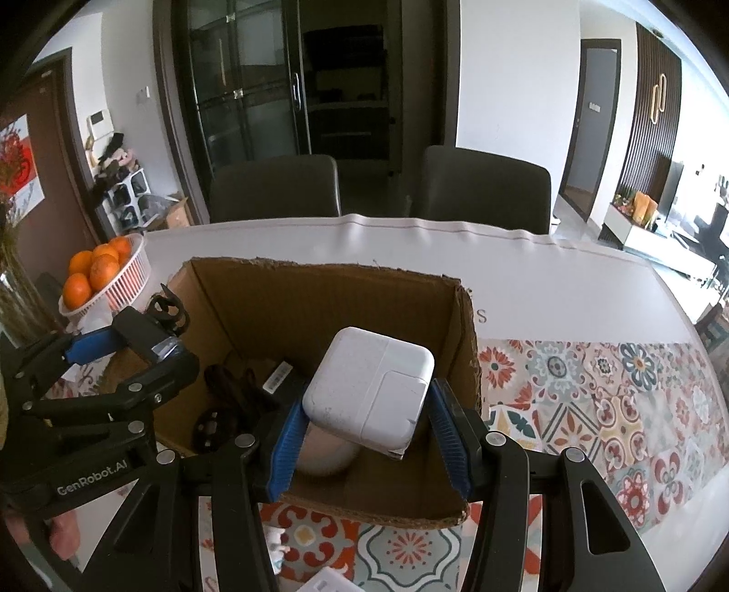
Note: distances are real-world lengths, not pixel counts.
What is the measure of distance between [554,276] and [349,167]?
2.738 m

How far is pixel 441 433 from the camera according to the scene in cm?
9.1

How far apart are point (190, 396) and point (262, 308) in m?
0.115

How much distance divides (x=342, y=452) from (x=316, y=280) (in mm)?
140

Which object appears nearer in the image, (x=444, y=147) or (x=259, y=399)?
(x=259, y=399)

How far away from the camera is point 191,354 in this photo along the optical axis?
0.128 metres

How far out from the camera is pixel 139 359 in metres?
0.160

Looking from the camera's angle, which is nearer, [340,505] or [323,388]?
[323,388]

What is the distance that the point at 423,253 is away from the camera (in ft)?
1.494

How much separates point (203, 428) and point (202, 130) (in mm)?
1699

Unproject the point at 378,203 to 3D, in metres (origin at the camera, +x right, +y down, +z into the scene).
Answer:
(0.077, -0.844, 2.032)

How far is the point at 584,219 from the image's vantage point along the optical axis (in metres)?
2.162

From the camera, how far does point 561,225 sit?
2.043 meters

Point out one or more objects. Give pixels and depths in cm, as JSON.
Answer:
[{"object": "white square power adapter", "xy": [369, 387], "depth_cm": 10.0}, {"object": "open brown cardboard box", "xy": [328, 292], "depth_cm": 20.2}]

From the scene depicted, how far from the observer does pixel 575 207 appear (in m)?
2.394

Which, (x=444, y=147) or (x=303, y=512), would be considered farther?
(x=444, y=147)

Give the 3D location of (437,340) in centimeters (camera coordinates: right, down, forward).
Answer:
(5.3, 2.1, 21.3)

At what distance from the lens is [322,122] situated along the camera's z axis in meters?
2.313
